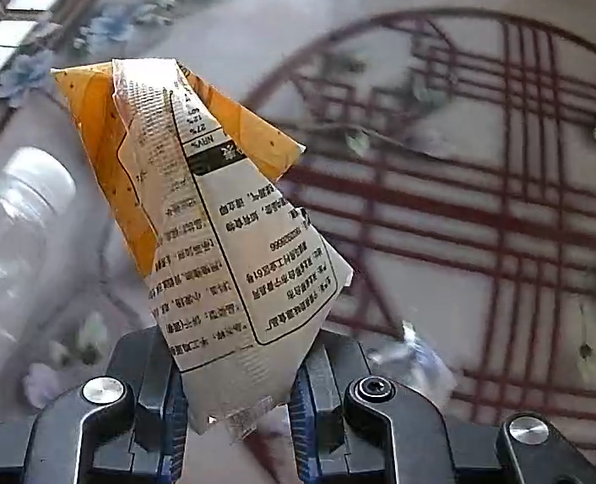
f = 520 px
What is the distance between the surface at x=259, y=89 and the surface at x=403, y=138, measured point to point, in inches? 4.5 inches
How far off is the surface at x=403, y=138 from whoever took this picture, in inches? 13.9 inches
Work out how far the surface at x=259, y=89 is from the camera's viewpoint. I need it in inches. 14.8 inches
